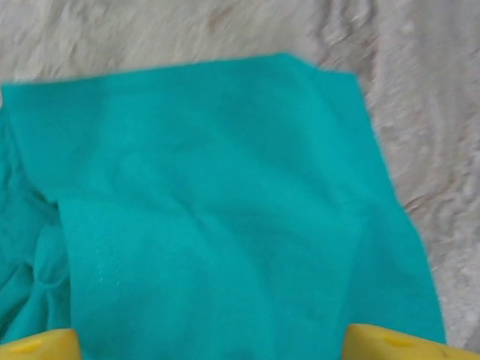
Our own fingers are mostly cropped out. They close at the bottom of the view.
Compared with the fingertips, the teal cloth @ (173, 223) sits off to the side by 1.5 cm left.
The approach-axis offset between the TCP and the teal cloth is 7.2 cm.
